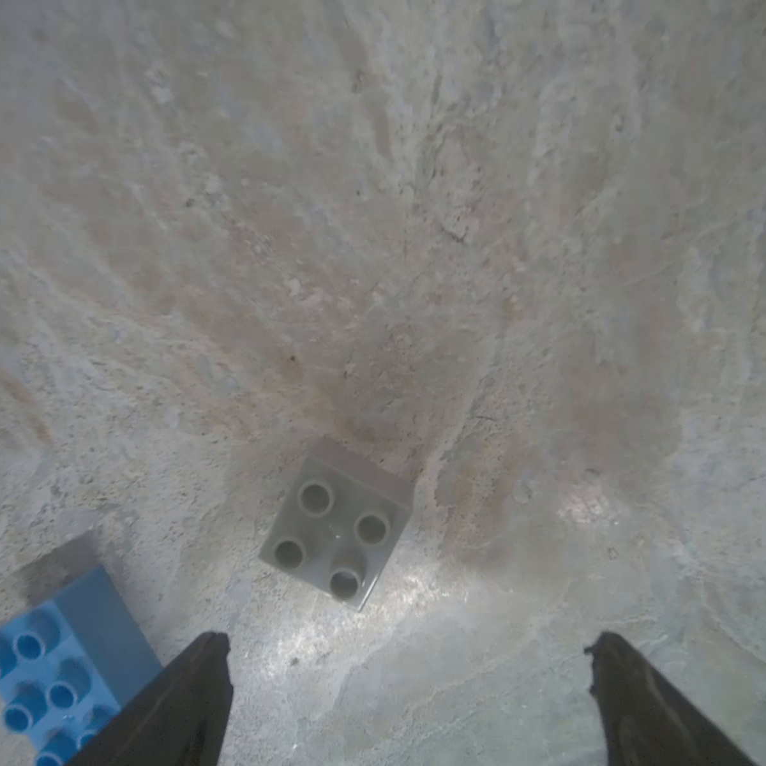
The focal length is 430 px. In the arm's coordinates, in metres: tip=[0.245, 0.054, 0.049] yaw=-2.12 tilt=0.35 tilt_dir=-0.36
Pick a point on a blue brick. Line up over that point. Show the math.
Blue brick: pixel (69, 660)
Spot straight below the gripper: (417, 559)
Offset right in the image ≈ -0.099 m
Offset up in the image ≈ -0.023 m
Image right, in the arm's axes = (cos(yaw), sin(yaw)) = (cos(-2.12), sin(-2.12)) = (-0.522, -0.853)
Image up, in the arm's axes = (-sin(yaw), cos(yaw)) = (0.853, -0.522)
Move = offset right × image right + offset up × image up = -0.099 × (-0.522, -0.853) + (-0.023) × (0.853, -0.522) = (0.032, 0.096) m
New position = tip + move = (0.245, 0.054) + (0.032, 0.096) = (0.277, 0.150) m
Length of the move = √(0.032² + 0.096²) = 0.101 m
Lined up to begin with (within 0.02 m)? 0.101 ≥ 0.02, so no
